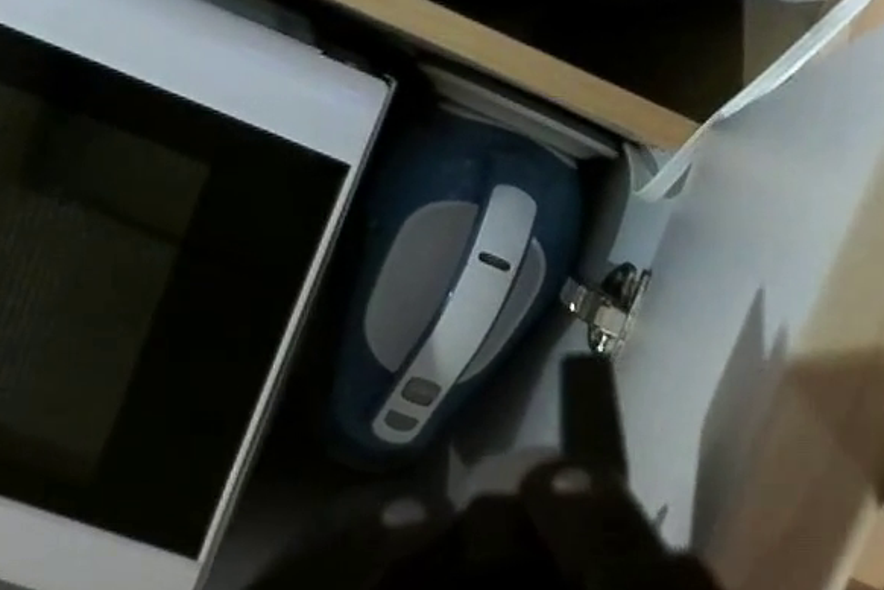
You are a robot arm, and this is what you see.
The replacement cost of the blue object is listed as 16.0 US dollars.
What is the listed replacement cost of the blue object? The listed replacement cost is 16.0 US dollars.
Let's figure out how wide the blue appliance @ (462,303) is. ~0.097 m
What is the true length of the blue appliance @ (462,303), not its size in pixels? ~0.209 m
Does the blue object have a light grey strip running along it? Yes, it does.
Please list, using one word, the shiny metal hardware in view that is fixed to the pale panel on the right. Hinge
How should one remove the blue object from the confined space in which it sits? Lift it slowly, avoiding its surroundings.
